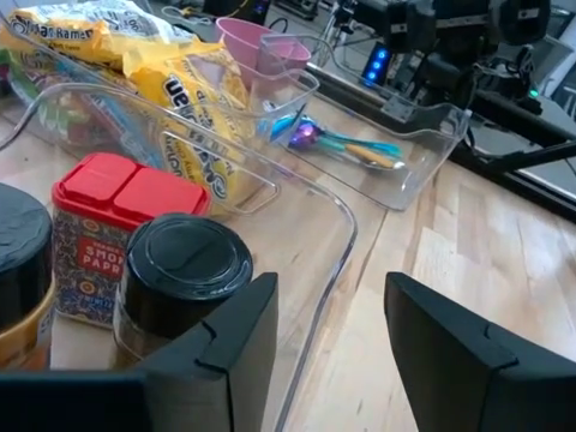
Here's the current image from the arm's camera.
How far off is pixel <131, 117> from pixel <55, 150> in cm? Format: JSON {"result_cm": 8.2}
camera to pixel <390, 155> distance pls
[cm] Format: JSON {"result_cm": 52.4}
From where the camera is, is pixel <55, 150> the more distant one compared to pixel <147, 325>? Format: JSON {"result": true}
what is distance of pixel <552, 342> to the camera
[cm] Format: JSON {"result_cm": 35.2}
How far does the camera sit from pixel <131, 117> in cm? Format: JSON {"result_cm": 29.6}
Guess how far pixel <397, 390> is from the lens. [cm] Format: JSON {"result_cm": 25.1}
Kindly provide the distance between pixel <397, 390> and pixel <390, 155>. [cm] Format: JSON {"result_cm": 34.3}
